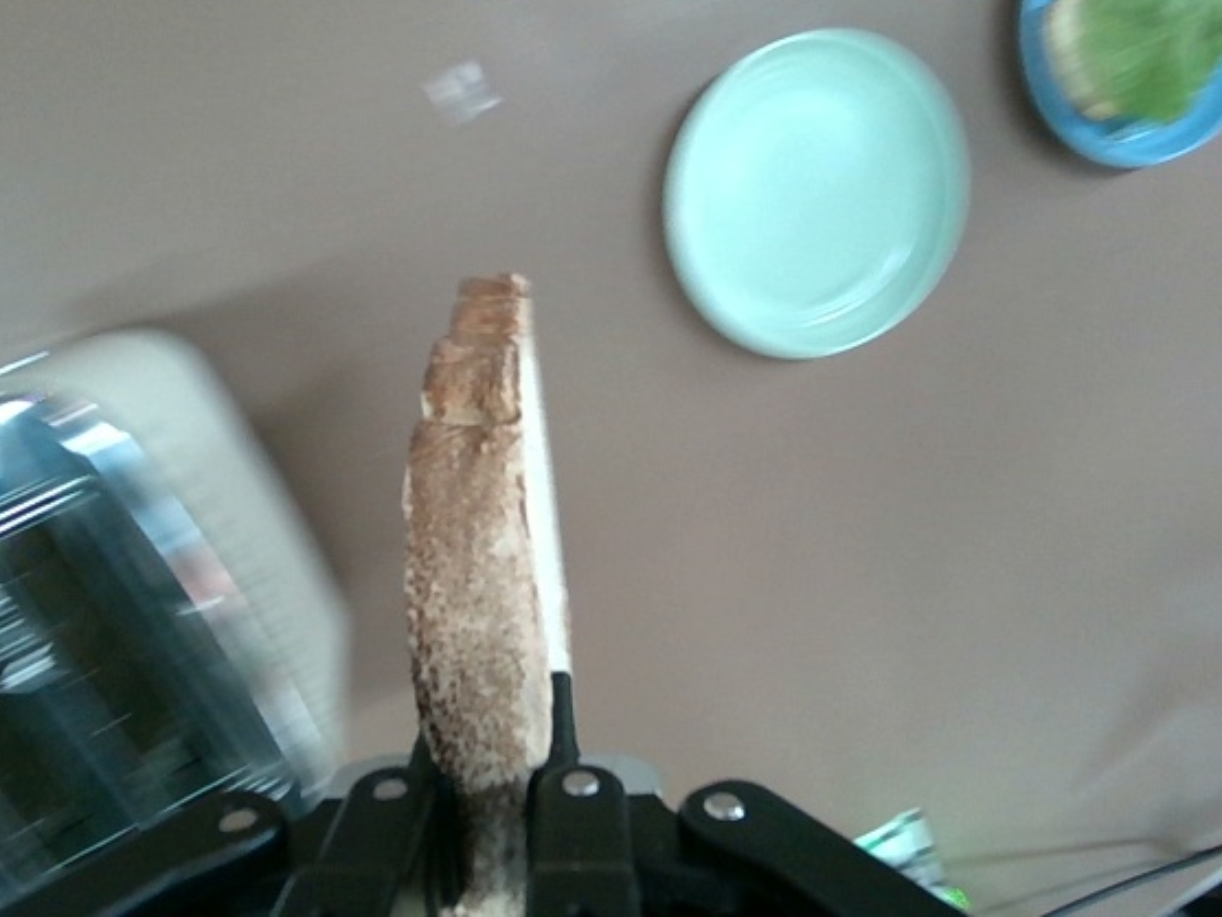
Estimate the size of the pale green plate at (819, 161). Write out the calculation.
Real size ≈ 20.2 cm
Edges: (817, 31), (817, 356)
Apparent size = 356 - 31 = 325 px
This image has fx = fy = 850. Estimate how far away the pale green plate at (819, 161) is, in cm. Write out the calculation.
Distance from the camera = focal length · real size / apparent size = 850 · 20.2 / 325 = 52.8 cm
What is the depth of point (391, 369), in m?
0.52
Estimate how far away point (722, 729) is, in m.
0.63
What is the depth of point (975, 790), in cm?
69.6
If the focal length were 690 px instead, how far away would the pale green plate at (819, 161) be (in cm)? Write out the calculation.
Distance from the camera = focal length · real size / apparent size = 690 · 20.2 / 325 = 42.9 cm
